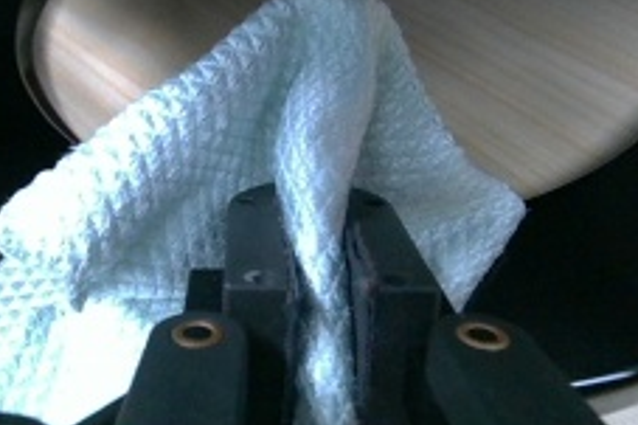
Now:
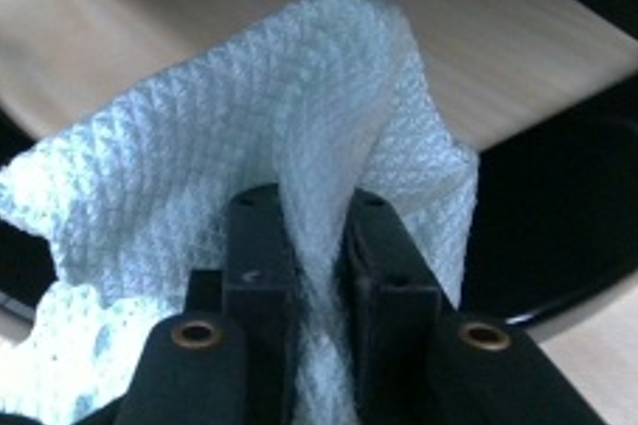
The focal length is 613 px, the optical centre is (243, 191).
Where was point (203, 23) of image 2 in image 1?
hidden
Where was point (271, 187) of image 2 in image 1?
moved
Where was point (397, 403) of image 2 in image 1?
on the gripper
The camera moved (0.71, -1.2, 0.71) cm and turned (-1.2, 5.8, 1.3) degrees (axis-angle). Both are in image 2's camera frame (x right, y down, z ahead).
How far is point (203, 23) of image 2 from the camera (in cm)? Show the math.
Same point in image 1: hidden, so can't triangulate
Estimated depth ≈ 18.7 cm
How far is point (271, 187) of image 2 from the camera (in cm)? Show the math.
Same point in image 1: it moved, so can't triangulate
Estimated depth ≈ 9.4 cm
